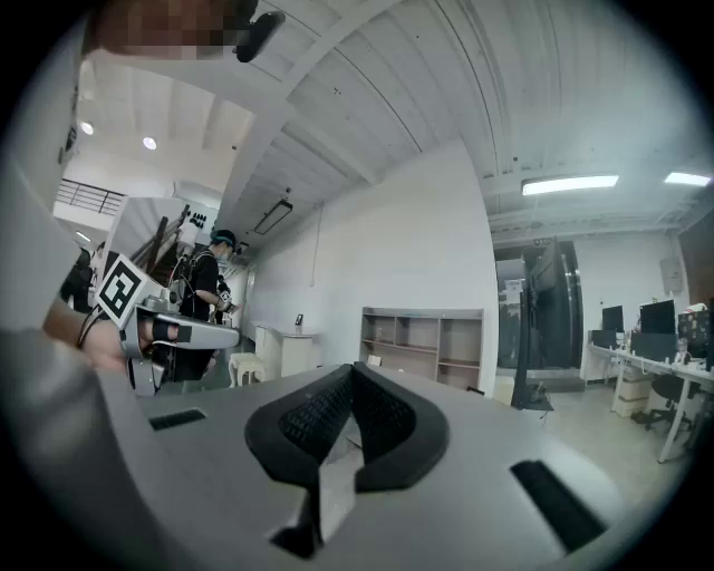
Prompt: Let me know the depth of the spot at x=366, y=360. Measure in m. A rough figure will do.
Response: 1.40

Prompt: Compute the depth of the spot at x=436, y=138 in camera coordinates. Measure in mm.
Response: 1276

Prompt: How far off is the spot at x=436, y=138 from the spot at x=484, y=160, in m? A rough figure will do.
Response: 0.64

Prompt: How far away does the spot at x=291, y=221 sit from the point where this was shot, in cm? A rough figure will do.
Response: 300

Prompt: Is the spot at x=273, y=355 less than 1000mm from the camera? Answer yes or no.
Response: No

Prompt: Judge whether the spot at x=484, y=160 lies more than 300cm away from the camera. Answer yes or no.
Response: No

